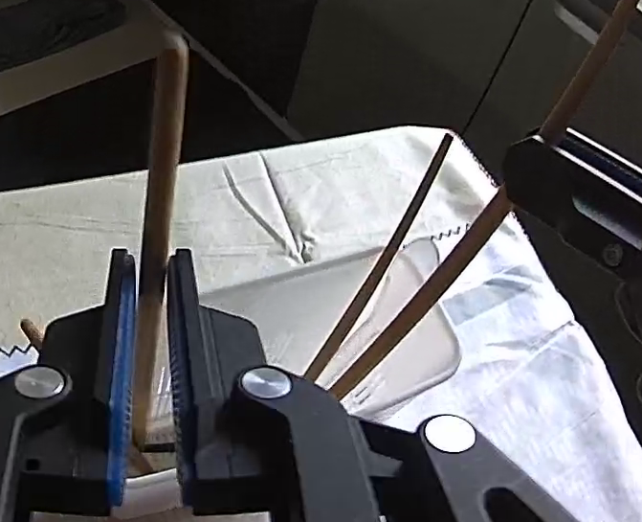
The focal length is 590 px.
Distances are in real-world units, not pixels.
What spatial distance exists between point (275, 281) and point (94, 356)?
0.142m

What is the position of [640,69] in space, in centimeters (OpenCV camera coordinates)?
(47.8, -23.0, 73.1)

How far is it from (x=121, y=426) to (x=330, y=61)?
117.9cm

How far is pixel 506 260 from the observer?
1.555ft

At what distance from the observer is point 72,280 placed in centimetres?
36.2

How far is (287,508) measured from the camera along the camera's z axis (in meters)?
0.073

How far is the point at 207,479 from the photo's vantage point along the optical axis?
0.073 meters

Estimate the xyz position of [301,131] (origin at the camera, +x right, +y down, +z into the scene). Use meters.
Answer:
(-0.043, -0.301, 1.366)

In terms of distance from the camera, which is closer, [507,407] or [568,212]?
[568,212]

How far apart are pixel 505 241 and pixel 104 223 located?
0.321 m

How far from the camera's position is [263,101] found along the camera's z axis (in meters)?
1.470

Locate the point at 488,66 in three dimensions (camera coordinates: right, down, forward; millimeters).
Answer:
(291, -299, 918)

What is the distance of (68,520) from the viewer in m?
0.285

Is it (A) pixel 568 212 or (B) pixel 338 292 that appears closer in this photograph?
(A) pixel 568 212

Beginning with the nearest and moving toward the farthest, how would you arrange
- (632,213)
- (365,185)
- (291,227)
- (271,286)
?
(632,213) < (271,286) < (291,227) < (365,185)

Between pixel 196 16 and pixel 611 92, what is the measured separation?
1.076 meters

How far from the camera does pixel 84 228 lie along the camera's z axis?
0.384 metres

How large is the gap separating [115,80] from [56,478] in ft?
4.960

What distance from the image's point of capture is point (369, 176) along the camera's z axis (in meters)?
0.484

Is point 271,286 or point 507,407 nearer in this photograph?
point 271,286

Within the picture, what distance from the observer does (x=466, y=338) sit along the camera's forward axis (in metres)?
0.424

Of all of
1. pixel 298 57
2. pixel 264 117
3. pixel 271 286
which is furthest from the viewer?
pixel 264 117

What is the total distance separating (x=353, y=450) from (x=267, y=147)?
1.362 meters
